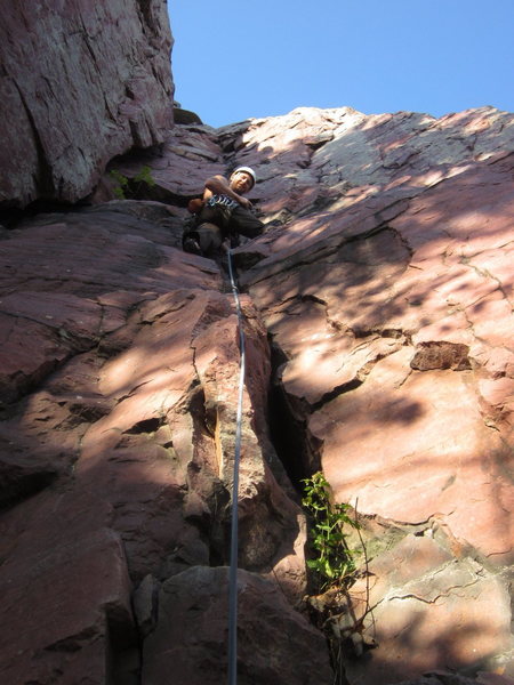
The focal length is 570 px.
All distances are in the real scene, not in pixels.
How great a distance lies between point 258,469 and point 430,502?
0.68m

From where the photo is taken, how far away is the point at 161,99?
997cm

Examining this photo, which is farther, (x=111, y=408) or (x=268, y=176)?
(x=268, y=176)

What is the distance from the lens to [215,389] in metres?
2.53

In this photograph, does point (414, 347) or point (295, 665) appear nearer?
point (295, 665)

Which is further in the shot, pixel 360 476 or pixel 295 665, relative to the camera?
pixel 360 476

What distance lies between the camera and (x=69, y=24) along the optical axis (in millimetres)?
6340

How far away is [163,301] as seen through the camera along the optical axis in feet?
12.0

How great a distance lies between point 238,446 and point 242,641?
0.73 m

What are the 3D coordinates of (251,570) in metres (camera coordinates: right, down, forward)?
(-0.02, 0.81, 2.01)

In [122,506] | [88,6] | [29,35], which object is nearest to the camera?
[122,506]

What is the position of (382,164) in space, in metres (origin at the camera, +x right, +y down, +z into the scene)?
(1.66, -2.36, 7.50)

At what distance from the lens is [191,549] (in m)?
1.90

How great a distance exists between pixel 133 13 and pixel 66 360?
27.9 feet

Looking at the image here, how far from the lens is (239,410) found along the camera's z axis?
7.86 feet

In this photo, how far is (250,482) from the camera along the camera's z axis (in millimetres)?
2164

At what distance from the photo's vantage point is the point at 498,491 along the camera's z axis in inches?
83.4

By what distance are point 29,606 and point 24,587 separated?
0.09 m

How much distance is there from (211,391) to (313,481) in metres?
0.59

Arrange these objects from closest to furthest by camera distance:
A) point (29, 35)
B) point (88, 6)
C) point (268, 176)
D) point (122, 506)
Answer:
point (122, 506), point (29, 35), point (88, 6), point (268, 176)

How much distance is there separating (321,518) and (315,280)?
2248 mm

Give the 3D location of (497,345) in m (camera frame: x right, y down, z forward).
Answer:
(1.14, 0.01, 2.69)

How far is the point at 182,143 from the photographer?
10.6m
